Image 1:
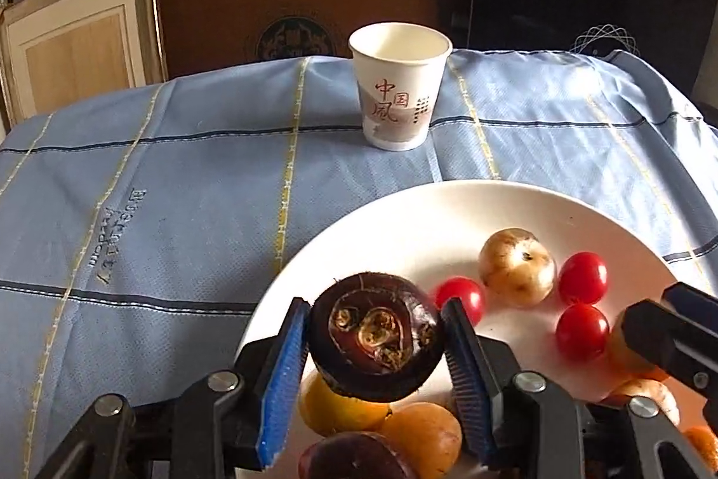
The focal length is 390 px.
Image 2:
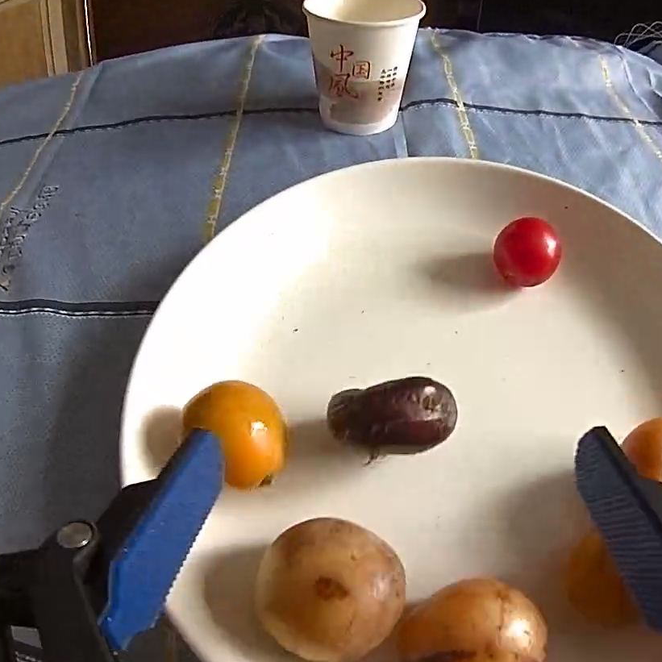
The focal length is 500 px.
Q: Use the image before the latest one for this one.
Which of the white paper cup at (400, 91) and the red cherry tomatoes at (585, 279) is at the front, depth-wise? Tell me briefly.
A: Looks like the red cherry tomatoes.
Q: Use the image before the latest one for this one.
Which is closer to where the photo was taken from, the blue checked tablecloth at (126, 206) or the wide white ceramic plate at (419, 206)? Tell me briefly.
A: The nearer one is the wide white ceramic plate.
